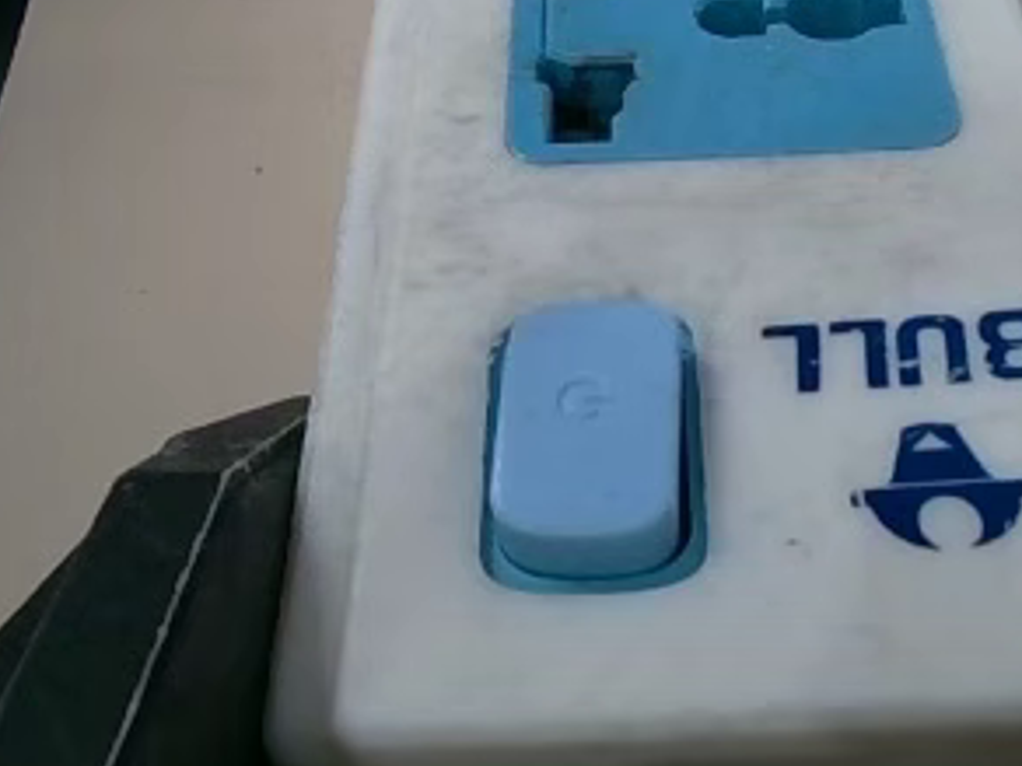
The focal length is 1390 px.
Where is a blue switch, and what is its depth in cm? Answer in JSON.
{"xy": [596, 376], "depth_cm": 8.0}
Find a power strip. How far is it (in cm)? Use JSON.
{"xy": [775, 561], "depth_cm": 7.5}
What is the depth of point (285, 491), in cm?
8.2
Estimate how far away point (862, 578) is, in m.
0.074
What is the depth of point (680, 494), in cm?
7.7
